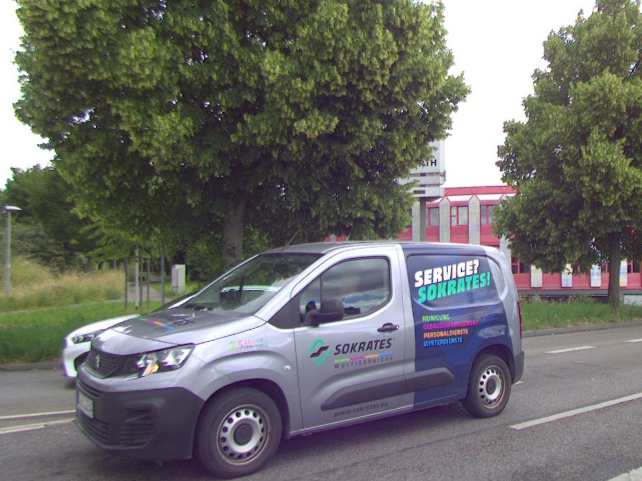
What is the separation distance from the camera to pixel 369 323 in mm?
5057

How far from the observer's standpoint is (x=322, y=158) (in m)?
12.2

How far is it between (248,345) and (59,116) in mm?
11210

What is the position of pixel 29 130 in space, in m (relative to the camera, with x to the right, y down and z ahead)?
(-6.16, -2.24, 13.75)

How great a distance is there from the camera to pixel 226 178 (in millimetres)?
13476

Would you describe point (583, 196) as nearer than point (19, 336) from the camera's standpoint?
No

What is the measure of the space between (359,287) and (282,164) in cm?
782

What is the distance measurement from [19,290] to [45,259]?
1362 cm

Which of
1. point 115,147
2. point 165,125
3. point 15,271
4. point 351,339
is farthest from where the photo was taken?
point 15,271

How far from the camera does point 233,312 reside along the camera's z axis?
15.5ft

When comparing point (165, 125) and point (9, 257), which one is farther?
point (9, 257)

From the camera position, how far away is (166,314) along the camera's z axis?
16.0 feet

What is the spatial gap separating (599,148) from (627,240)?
24.5 feet

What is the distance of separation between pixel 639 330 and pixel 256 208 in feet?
34.0

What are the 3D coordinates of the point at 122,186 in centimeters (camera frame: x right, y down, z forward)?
(-422, -111, 1352)

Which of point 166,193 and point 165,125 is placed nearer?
point 165,125

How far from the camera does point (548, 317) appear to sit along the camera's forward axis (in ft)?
54.1

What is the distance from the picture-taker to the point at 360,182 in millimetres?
13306

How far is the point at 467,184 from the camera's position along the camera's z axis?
41319 millimetres

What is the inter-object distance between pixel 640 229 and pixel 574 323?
22.6 feet

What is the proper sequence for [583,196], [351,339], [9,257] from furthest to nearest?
[9,257]
[583,196]
[351,339]

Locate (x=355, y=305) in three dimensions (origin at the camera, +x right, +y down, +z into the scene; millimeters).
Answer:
(330, 583, 5436)

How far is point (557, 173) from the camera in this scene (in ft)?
67.9
